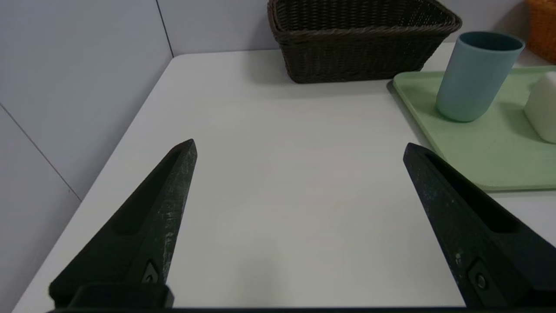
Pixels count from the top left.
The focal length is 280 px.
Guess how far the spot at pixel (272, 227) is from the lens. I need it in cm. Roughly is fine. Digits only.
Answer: 28
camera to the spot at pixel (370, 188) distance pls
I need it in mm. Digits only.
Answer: 313
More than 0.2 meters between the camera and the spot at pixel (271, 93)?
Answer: yes
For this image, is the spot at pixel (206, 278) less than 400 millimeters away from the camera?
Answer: yes
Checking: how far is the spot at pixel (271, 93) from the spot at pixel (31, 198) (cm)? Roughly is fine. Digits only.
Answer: 35
